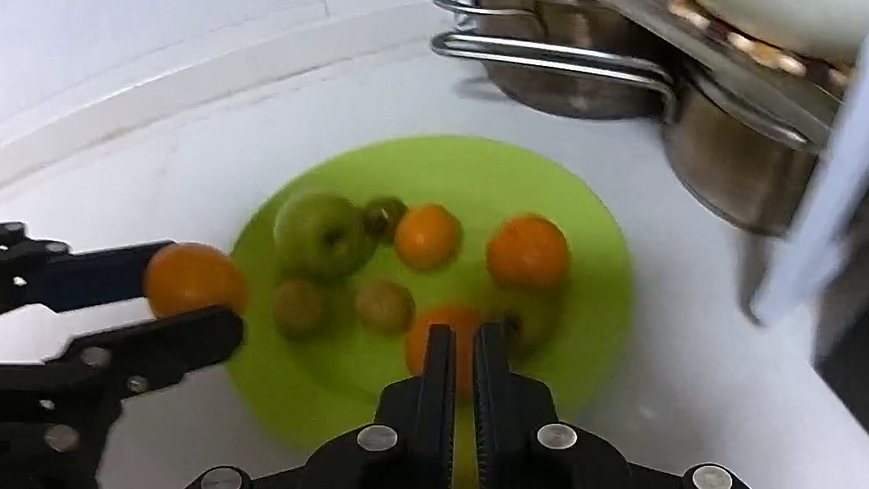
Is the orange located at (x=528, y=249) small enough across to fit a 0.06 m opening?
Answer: yes
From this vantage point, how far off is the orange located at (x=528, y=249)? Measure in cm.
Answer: 24.1
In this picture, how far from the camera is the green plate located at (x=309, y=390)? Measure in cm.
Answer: 21.7
